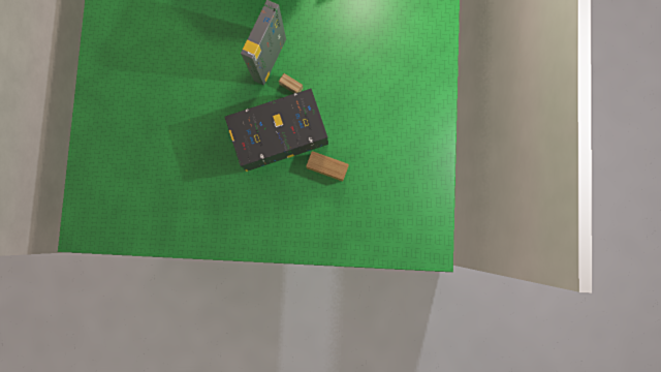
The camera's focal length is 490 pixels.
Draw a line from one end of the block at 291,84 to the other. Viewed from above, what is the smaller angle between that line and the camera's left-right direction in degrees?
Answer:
32 degrees
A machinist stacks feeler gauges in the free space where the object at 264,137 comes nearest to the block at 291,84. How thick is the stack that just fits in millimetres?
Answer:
15 mm
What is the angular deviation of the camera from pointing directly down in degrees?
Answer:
6 degrees
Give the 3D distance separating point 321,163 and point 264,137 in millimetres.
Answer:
123 mm
